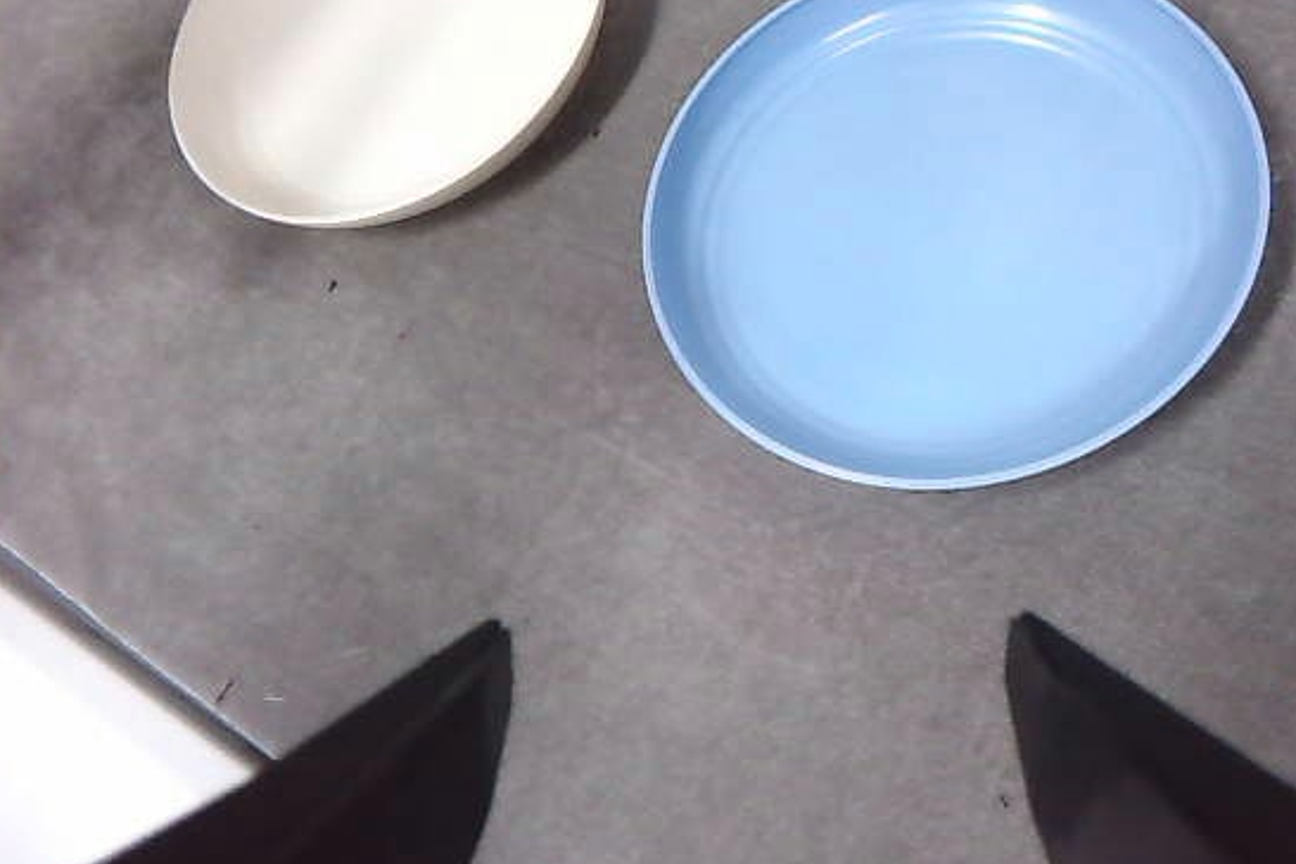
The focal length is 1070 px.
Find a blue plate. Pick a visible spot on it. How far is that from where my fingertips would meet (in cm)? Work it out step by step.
Where the fingertips would meet: pixel (765, 652), depth ≈ 12.3 cm
Blue plate: pixel (957, 210), depth ≈ 36.9 cm
Forward = object depth - fingertip depth = 36.9 - 12.3 = 24.6 cm
Right of the fingertips ≈ 6.8 cm
Down from the fingertips ≈ -9.4 cm
Total distance = √(forward² + right² + down²) = √(24.6² + 6.8² + (-9.4)²) = 27.2 cm
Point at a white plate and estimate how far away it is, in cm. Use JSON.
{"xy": [388, 32], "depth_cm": 46.7}
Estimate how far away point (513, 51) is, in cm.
44.3
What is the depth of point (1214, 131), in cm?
34.2
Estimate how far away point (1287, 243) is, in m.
0.342
